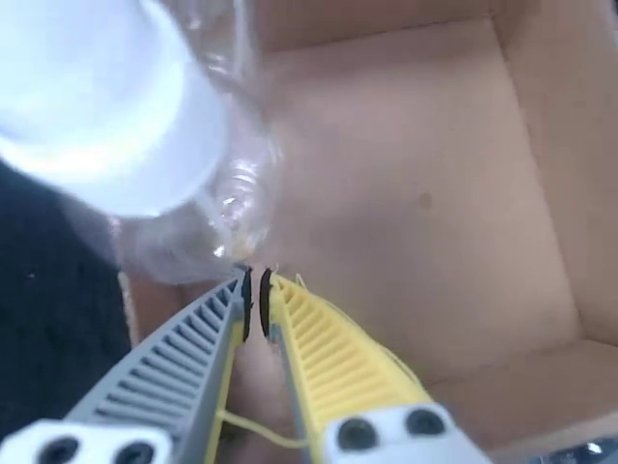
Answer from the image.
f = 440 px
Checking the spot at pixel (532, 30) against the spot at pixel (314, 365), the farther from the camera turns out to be the spot at pixel (532, 30).
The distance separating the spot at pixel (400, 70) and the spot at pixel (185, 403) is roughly 0.161 m.
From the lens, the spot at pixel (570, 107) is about 0.166 m away.
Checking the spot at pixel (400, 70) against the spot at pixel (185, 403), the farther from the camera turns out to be the spot at pixel (400, 70).
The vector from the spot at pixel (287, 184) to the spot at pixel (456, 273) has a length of 0.078 m.
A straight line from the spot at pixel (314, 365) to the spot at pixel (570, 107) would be 0.143 m long.
